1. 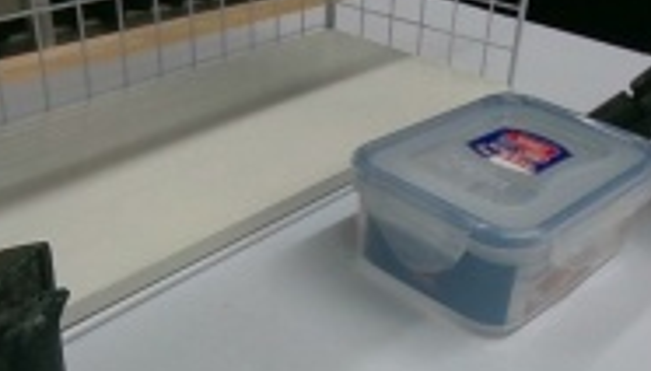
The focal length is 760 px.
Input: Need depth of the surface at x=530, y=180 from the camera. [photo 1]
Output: Approximately 11.9 inches.
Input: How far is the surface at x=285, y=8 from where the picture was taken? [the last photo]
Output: Approximately 25.5 inches.
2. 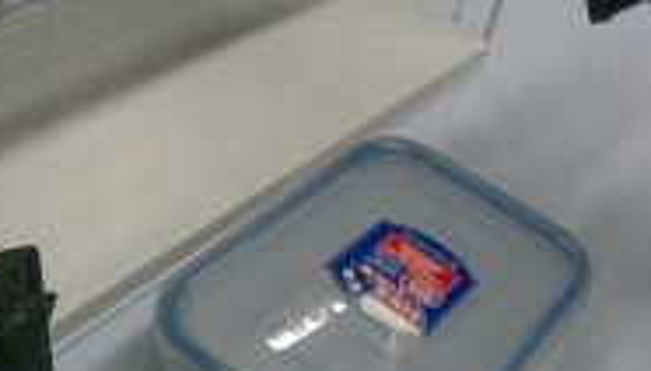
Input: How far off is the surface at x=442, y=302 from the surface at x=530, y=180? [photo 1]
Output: Approximately 2.4 inches.
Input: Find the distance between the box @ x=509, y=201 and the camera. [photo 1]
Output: Approximately 11.3 inches.
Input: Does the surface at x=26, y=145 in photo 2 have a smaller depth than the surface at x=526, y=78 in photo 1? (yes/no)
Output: Yes.
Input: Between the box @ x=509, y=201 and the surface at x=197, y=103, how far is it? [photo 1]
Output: Approximately 8.6 inches.
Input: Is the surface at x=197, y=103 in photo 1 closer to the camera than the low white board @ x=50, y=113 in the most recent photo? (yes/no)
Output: No.
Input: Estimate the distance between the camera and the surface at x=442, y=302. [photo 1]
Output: Approximately 11.9 inches.
